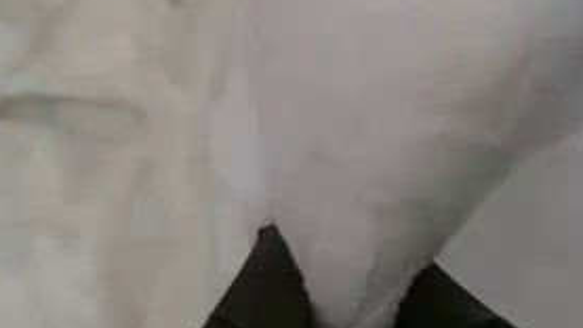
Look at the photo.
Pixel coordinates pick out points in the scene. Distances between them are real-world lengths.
What distance is there between point column 464, row 312 and point column 66, row 112? Round it.
Answer: roughly 22 centimeters
How far off is point column 464, row 312 from whoever took this picture? Round it.
Answer: Maybe 8 centimeters.
Point column 569, row 274 is how far from point column 346, row 305? Round it.
Answer: ~17 centimeters
Say the depth of point column 66, row 112. Round it.
Answer: 27 centimeters or so.
How far into the scene is point column 165, row 322, counting from the camera? Round it.
Answer: 26 centimeters from the camera.
Is point column 346, row 305 farther from the camera than point column 571, row 270? Reply YES or NO.
Answer: NO.
Tell me the distance between point column 165, row 322 and point column 571, row 270. Round it.
Answer: About 15 centimeters, straight-line.
Tell me if point column 569, row 274 is nearer to the camera than 30 centimeters. Reply YES or NO.
Answer: YES.
